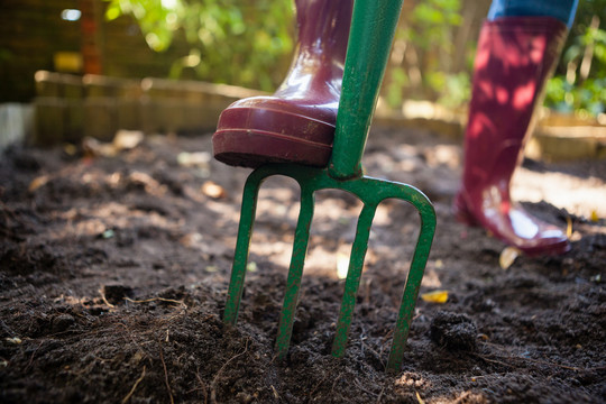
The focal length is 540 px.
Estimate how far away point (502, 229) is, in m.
0.815
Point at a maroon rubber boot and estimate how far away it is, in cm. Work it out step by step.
Position in the image: (506, 129)
Endpoints: (502, 239), (515, 17)
Size in pixels = √((515 - 502)² + (239 - 17)²) = 222 px
True size ≈ 34.6 cm
Depth = focal length · true size / size in pixels = 540 · 34.6 / 222 = 84.2 cm
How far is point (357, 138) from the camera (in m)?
0.507
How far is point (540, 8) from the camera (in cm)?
76.8
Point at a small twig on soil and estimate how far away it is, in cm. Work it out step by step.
Position in the image: (157, 299)
Endpoints: (125, 299), (186, 305)
Size in pixels = √((186 - 125)² + (305 - 299)²) = 61 px
True size ≈ 6.4 cm
Depth = focal length · true size / size in pixels = 540 · 6.4 / 61 = 56.7 cm
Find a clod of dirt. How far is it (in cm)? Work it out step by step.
Position in the image: (453, 331)
Endpoints: (431, 322), (475, 339)
Size in pixels = √((475 - 431)² + (339 - 322)²) = 47 px
True size ≈ 4.8 cm
Depth = focal length · true size / size in pixels = 540 · 4.8 / 47 = 55.1 cm
